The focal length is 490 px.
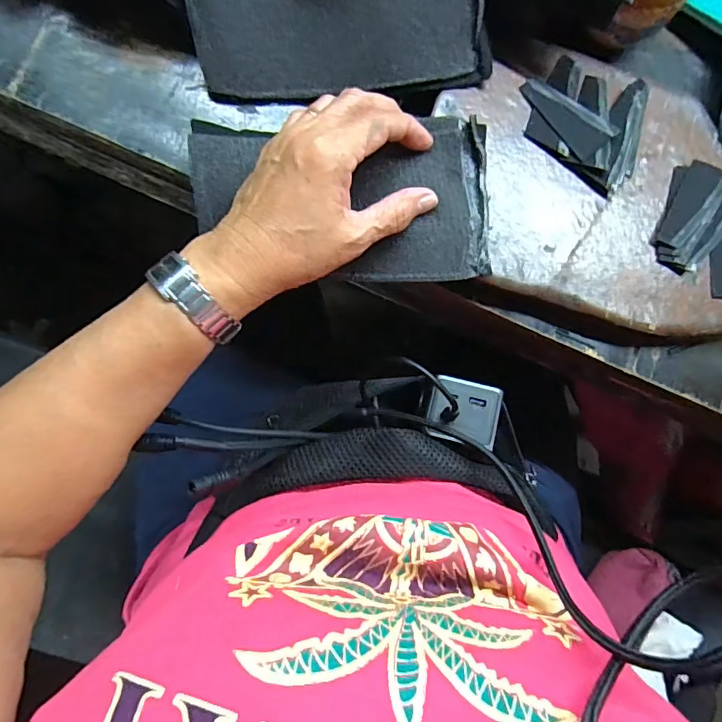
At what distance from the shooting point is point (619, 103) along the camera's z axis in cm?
32.9

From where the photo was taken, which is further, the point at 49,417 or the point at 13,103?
the point at 13,103

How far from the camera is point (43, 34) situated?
303 mm

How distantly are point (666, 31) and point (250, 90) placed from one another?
0.33 m

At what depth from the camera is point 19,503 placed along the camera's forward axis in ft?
0.80

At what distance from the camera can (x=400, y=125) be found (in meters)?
0.28

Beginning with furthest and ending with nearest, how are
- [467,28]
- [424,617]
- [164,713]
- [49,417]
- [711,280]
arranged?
[711,280] > [467,28] > [49,417] > [424,617] > [164,713]

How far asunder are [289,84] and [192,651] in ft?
1.03

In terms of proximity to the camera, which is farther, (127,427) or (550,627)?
(127,427)

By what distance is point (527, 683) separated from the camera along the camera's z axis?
18.4 centimetres

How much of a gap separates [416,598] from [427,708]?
5.3 centimetres

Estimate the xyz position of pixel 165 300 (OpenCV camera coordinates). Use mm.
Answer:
(-103, -32, 263)

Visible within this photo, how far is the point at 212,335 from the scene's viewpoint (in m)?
0.28

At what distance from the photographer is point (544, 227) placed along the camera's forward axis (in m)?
0.32

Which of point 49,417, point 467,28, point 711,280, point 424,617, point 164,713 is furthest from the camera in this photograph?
point 711,280

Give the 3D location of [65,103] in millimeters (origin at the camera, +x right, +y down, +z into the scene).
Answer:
(-180, -158, 302)

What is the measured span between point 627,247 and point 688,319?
67mm

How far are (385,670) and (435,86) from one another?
1.060 ft

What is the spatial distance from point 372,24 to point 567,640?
34.8 cm

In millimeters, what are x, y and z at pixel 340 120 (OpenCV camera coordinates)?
(-11, -134, 270)

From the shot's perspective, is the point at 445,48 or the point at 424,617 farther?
the point at 445,48

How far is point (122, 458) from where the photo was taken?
28.3 cm

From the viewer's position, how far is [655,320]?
0.33 meters
